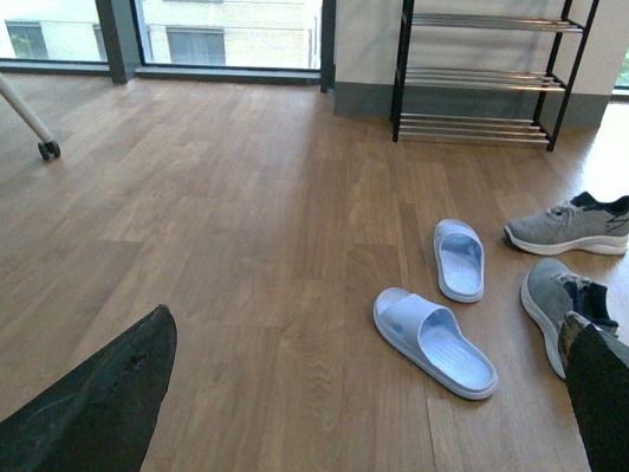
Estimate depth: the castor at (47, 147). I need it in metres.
1.355 m

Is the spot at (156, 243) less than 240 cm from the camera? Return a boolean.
true

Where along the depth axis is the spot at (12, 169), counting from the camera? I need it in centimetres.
129.7 cm

